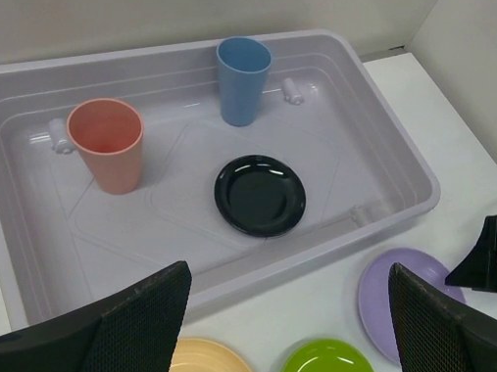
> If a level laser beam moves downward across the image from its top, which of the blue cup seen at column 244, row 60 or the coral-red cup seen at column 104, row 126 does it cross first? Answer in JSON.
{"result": "the blue cup"}
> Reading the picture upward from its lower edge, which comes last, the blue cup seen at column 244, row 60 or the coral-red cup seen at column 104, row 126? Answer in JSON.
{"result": "the blue cup"}
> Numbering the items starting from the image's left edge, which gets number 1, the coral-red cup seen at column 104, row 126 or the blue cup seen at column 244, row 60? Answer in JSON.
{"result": "the coral-red cup"}
